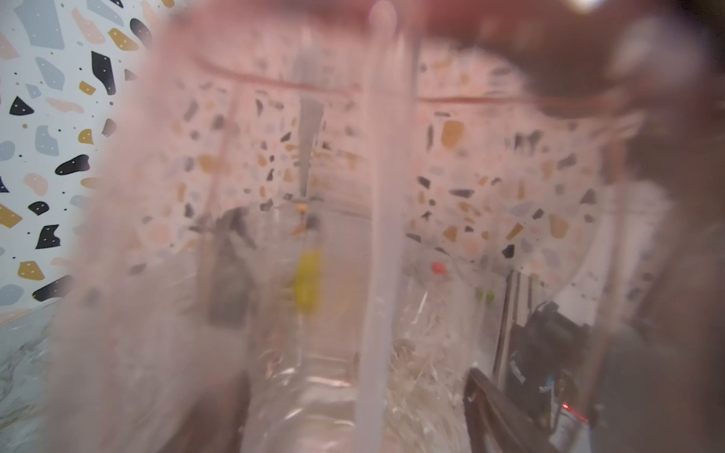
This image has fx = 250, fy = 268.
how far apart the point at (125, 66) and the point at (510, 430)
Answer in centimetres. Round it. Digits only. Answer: 68
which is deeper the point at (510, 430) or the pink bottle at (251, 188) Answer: pink bottle at (251, 188)
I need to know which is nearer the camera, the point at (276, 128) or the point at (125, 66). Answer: point at (125, 66)
